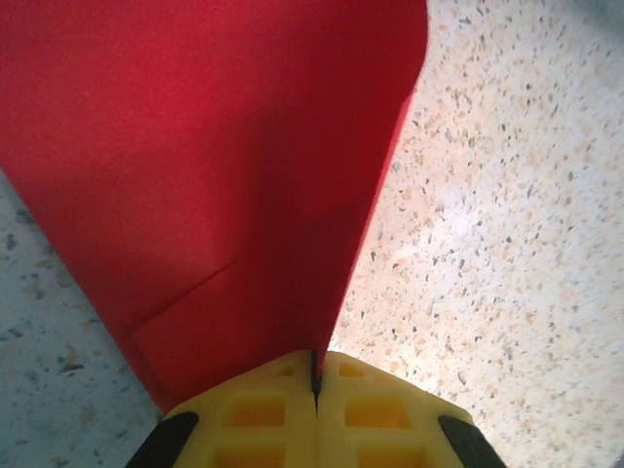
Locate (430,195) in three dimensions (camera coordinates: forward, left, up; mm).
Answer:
(118, -37, 12)

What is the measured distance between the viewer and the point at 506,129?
0.134 m

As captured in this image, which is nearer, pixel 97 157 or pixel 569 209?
pixel 97 157

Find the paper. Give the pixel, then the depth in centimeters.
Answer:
(195, 146), 8.3 centimeters

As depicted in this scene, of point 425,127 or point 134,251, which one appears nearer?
point 134,251

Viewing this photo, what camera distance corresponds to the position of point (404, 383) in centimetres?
7.3

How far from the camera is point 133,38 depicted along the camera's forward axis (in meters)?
0.075

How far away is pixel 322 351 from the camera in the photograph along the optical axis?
8.7 cm

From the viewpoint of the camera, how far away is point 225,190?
87 millimetres

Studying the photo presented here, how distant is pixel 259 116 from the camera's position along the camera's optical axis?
9.0 cm

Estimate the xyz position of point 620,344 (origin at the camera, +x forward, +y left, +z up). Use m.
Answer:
(0.188, -0.155, -0.056)

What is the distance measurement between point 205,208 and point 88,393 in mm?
45

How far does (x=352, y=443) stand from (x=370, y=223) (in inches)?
2.47

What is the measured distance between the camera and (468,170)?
0.413 ft

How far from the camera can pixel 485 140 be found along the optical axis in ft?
0.423

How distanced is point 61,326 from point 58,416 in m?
0.018

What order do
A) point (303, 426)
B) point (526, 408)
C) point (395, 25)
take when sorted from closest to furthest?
1. point (303, 426)
2. point (395, 25)
3. point (526, 408)

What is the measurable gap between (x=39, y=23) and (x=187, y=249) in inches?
1.93
